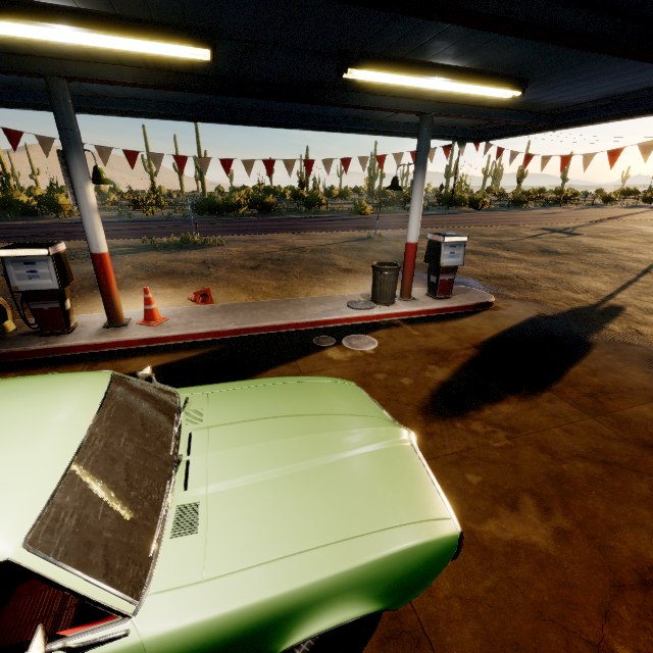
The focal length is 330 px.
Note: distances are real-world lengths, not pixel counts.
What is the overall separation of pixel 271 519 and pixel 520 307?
8.43 meters

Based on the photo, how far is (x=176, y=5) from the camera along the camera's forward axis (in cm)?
317

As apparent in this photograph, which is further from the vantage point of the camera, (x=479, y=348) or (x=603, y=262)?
(x=603, y=262)

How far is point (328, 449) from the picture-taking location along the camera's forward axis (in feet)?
7.67

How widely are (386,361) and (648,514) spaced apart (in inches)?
134

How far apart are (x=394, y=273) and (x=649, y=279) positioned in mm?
9690

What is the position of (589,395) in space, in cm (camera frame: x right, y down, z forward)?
(386, 101, 480)

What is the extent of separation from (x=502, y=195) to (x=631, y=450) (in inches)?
2410

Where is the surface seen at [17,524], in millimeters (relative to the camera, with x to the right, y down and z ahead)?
(-1288, 828, 1362)

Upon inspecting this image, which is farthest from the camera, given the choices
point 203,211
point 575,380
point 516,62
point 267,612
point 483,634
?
point 203,211

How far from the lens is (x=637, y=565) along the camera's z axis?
2.61m

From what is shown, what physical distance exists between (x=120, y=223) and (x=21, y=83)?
52.7 ft

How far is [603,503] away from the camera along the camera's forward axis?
3.16 metres

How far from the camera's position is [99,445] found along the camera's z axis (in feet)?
6.13

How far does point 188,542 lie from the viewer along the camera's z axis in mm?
1701

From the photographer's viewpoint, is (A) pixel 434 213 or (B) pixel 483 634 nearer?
(B) pixel 483 634

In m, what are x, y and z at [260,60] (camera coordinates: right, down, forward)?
(-0.91, -3.69, 4.53)

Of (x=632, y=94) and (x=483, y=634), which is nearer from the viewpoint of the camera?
(x=483, y=634)

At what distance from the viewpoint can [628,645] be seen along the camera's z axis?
213 centimetres

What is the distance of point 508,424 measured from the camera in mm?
4117

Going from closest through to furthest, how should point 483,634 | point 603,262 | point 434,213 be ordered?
point 483,634 < point 603,262 < point 434,213

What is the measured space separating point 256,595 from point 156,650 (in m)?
0.43

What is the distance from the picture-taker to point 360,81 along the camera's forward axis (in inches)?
209
